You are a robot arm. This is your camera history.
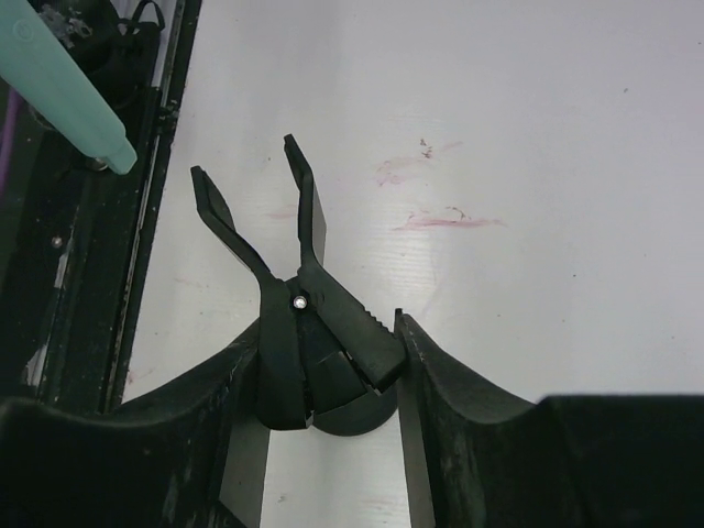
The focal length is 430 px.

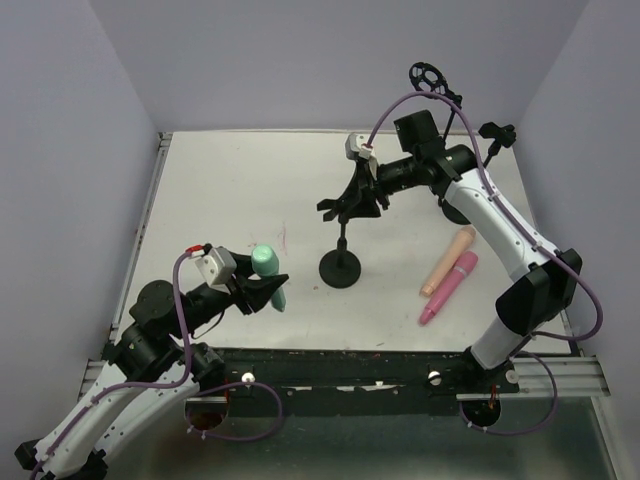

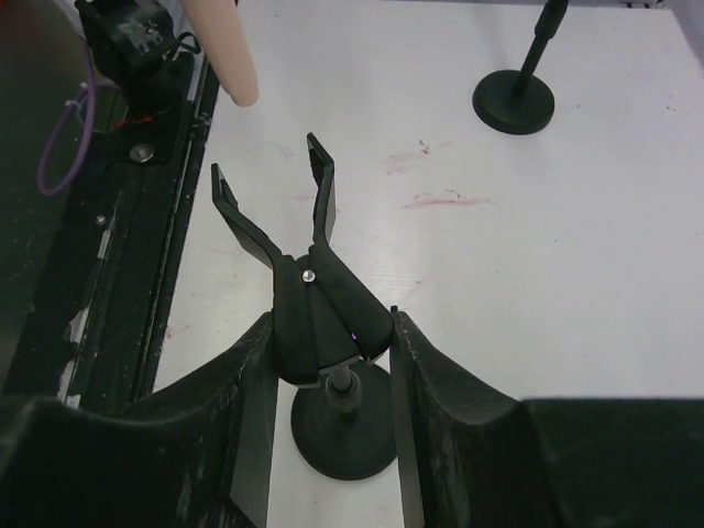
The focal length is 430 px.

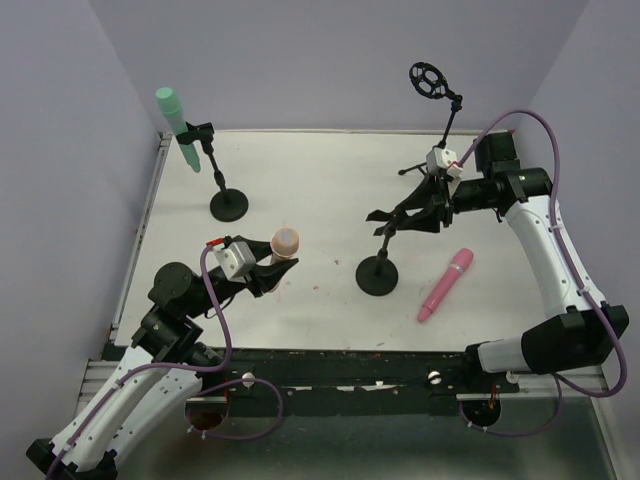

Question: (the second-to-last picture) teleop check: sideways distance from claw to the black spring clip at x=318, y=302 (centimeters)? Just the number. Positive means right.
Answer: -0.6

